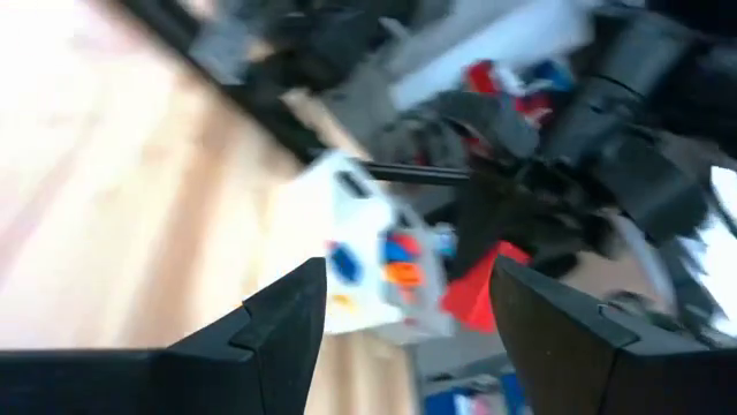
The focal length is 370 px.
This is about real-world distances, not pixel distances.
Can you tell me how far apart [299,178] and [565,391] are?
430 millimetres

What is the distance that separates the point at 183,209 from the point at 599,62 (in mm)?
340

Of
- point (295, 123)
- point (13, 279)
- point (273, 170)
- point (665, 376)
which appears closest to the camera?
point (665, 376)

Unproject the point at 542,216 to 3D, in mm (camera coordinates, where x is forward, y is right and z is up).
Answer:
(247, 114, -3)

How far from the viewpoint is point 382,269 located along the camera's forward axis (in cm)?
48.2

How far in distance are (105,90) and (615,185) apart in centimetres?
38.8

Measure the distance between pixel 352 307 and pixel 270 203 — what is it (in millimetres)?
155

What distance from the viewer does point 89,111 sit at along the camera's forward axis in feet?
0.955

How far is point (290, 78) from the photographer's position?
1.491 ft

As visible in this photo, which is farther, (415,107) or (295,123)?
(415,107)

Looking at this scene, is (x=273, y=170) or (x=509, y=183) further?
(x=273, y=170)

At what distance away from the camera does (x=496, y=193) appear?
240 millimetres

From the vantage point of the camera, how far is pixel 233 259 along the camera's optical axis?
35.5 centimetres

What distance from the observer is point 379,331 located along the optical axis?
50.8 centimetres

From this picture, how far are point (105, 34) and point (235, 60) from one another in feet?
0.474

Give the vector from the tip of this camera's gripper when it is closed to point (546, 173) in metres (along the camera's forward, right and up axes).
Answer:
(0.117, 0.096, 0.042)

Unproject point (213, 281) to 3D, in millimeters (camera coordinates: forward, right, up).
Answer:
(325, -138, -61)

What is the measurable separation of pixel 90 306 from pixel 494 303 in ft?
0.834

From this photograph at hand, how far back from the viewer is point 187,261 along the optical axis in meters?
0.310

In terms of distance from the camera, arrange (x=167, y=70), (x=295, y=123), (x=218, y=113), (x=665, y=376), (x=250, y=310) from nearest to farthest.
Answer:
(x=665, y=376) < (x=250, y=310) < (x=167, y=70) < (x=218, y=113) < (x=295, y=123)

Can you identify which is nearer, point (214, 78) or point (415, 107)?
point (214, 78)

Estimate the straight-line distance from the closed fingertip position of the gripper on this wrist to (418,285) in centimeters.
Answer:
49.4

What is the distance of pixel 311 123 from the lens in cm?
56.8

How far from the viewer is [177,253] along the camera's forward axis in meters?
0.306

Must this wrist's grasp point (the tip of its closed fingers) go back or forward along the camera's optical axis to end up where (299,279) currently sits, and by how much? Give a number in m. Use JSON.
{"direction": "back", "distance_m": 0.021}

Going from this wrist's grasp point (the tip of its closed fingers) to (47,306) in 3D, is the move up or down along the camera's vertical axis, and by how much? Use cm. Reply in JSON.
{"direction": "down", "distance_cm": 3.6}

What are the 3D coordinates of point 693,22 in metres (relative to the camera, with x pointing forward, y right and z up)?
(0.228, 0.198, 0.116)
